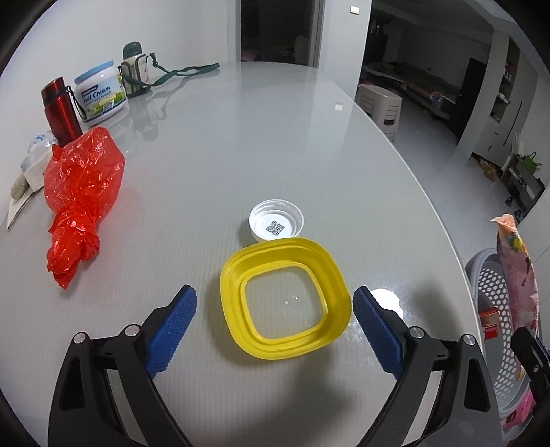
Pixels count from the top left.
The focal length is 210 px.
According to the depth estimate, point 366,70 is 3.43m from the camera.
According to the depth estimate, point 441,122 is 2.83m from the camera.
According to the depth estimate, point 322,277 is 0.13m from the camera.
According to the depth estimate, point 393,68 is 4.02m from the camera.
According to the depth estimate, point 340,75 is 1.59m from the camera.
